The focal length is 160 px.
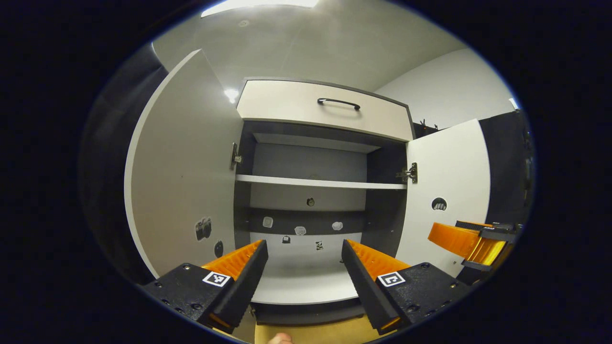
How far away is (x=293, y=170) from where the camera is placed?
0.272 m

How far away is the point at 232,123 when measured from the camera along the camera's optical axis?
0.125 m

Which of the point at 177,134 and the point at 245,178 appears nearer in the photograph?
the point at 177,134

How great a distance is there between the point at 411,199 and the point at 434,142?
8.2 cm

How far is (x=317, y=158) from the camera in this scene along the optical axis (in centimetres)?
27.8

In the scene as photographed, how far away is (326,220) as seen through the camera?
0.905ft

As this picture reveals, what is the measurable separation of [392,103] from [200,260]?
0.281 m

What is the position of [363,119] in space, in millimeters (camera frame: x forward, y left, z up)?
(160, -68, 74)

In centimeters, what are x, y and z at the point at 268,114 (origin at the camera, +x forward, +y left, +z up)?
(15.1, 4.0, 7.5)

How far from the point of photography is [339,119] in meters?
0.157

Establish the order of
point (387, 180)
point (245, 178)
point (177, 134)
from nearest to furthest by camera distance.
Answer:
point (177, 134) < point (245, 178) < point (387, 180)

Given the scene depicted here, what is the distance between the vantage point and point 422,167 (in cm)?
13.6

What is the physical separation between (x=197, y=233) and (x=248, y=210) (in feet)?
0.582

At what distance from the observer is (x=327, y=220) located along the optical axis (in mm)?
276

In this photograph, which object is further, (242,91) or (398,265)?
(242,91)

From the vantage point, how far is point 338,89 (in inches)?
6.60

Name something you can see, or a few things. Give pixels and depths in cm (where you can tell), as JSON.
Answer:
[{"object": "wooden floor strip", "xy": [311, 332]}, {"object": "white shelf", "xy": [320, 182], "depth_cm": 15.3}, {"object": "shoe cabinet", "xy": [320, 157], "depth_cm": 27.9}, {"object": "dark handle", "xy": [347, 102], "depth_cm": 15.2}, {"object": "pale floor panel", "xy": [306, 277], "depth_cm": 23.7}]

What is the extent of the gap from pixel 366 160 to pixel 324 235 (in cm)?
18.7
